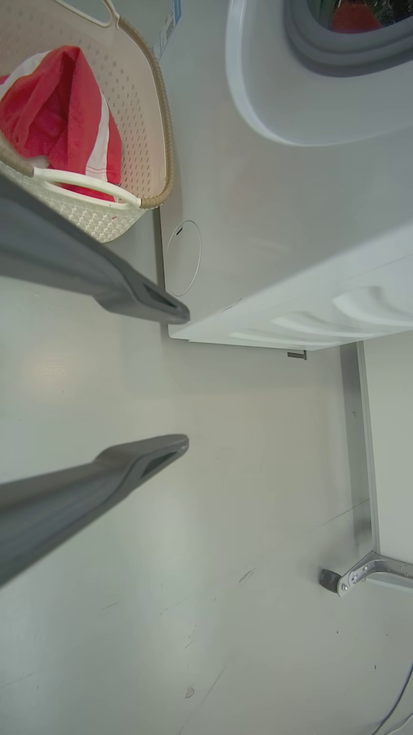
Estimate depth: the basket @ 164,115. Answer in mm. 365
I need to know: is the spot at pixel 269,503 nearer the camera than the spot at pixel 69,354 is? No.
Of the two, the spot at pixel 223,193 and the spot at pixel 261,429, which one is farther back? spot at pixel 261,429
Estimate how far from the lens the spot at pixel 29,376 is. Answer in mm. 356
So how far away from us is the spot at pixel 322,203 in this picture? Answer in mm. 234
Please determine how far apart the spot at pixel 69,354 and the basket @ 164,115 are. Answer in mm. 343
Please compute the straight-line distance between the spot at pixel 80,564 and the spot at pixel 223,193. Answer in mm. 505
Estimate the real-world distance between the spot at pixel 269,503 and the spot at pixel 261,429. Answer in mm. 156
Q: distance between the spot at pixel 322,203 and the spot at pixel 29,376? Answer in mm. 377
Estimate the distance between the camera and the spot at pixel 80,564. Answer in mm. 363
